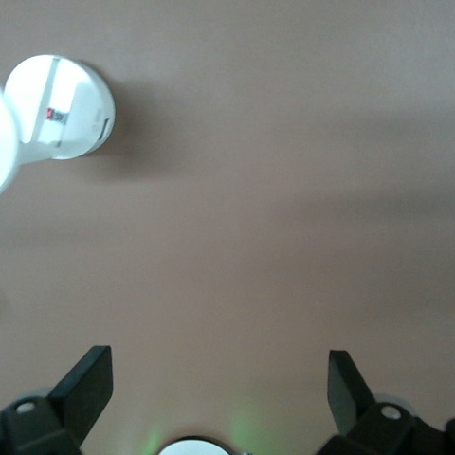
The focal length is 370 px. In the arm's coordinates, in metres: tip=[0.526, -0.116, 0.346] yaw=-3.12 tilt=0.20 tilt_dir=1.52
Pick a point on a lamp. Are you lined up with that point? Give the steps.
Lamp: pixel (52, 113)
Going straight down, the gripper lands at: (239, 202)
Gap right in the picture: about -0.220 m
Gap up in the picture: about 0.121 m
Picture right, in the arm's axes = (cos(yaw), sin(yaw)) = (cos(-3.12), sin(-3.12)) = (-1.000, -0.022)
Picture up, in the arm's axes = (-sin(yaw), cos(yaw)) = (0.022, -1.000)
Move = gap right * picture right + gap up * picture up = -0.220 * (-1.000, -0.022) + 0.121 * (0.022, -1.000) = (0.223, -0.116) m
New position = tip + move = (0.526, -0.116) + (0.223, -0.116) = (0.749, -0.232) m
Distance to move = sqrt(0.223^2 + (-0.116)^2) = 0.251 m
Lined up (within 0.02 m)? 0.251 >= 0.02, so no
